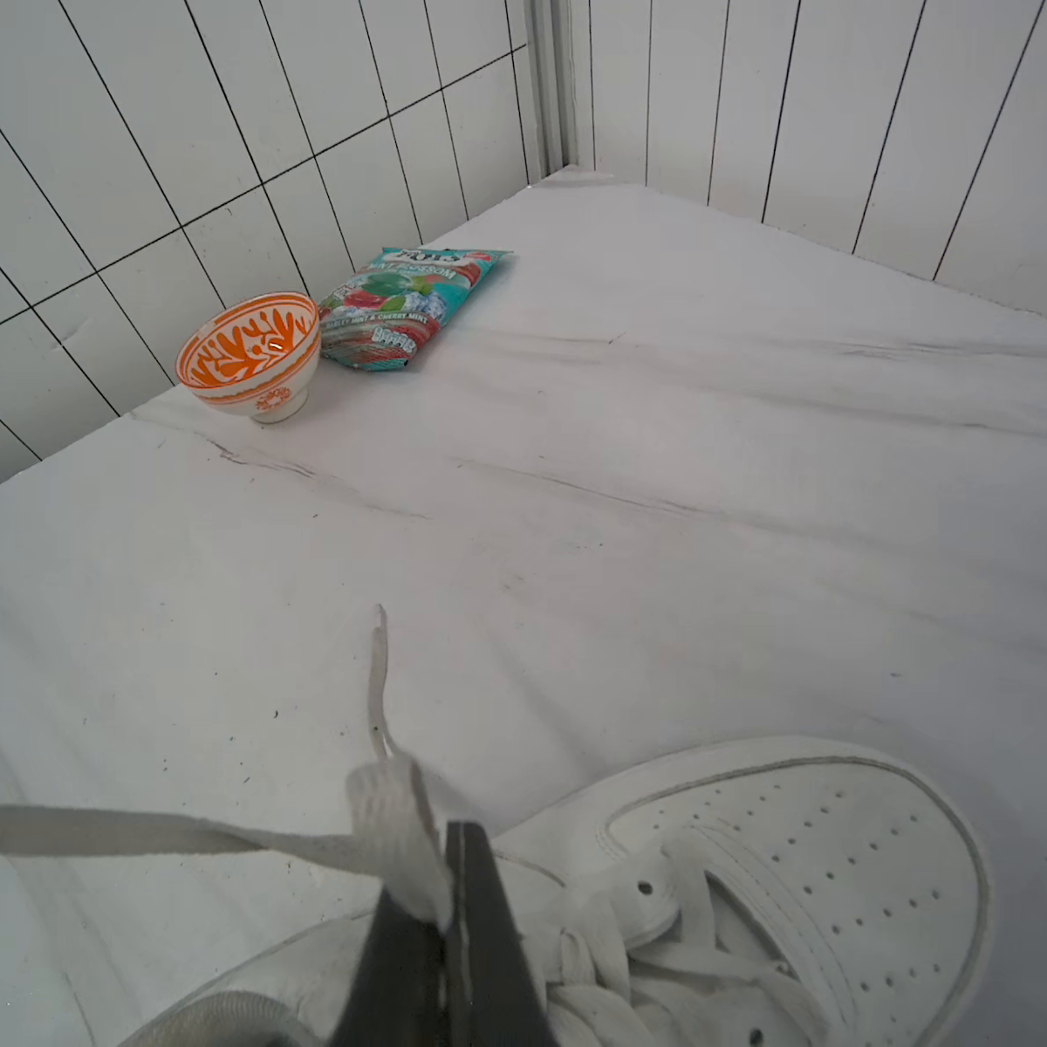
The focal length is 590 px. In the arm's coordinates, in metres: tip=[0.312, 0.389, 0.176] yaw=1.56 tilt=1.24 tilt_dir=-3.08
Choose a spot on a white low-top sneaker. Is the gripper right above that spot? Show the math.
White low-top sneaker: at (804, 845)
Spot straight below the gripper: (538, 1003)
Offset right in the image ≈ 0.084 m
Offset up in the image ≈ 0.026 m
Image right, in the arm's axes = (cos(yaw), sin(yaw)) = (cos(1.56), sin(1.56)) = (0.011, 1.000)
Image up, in the arm's axes = (-sin(yaw), cos(yaw)) = (-1.000, 0.011)
Move = offset right * image right + offset up * image up = 0.084 * (0.011, 1.000) + 0.026 * (-1.000, 0.011) = (-0.025, 0.084) m
Target = tip + move = (0.312, 0.389) + (-0.025, 0.084) = (0.287, 0.473) m
Length of the move = sqrt((-0.025)^2 + 0.084^2) = 0.088 m
Lined up (within 0.02 m)? 0.088 >= 0.02, so no
